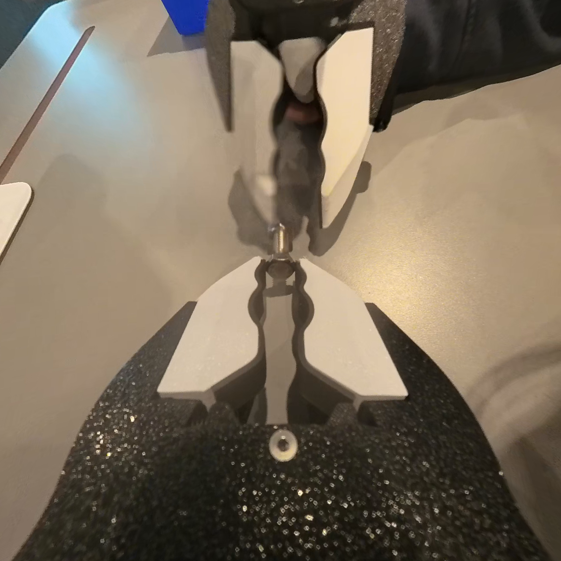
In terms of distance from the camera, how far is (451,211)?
0.510 ft

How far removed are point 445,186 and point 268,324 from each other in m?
0.151

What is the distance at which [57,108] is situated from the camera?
0.318 m

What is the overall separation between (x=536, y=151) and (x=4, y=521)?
0.399 meters

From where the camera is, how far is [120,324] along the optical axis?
0.570 feet

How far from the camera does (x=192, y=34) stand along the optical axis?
31.9cm

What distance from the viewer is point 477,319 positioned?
130 mm

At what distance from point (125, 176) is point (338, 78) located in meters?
0.217

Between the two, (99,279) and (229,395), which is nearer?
(229,395)

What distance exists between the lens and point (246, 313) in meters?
0.089

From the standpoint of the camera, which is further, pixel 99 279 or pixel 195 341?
pixel 99 279

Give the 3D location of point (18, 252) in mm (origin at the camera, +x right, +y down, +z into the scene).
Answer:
(-247, -26, 225)

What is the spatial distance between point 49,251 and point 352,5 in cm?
28.5

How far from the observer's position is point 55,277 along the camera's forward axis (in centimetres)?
20.4

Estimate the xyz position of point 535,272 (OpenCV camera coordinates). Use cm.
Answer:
(14.1, -0.4, 13.2)

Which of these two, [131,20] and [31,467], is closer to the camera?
[31,467]

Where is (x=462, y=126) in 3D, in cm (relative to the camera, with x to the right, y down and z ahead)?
(13.5, -11.5, 17.8)

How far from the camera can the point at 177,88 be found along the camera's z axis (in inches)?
10.88

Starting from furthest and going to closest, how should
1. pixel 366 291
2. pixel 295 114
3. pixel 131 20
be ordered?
1. pixel 131 20
2. pixel 295 114
3. pixel 366 291

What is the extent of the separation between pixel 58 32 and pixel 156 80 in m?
0.338

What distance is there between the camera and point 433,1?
15.7 centimetres

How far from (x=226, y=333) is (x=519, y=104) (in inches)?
10.22

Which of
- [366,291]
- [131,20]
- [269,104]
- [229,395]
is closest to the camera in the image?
[229,395]
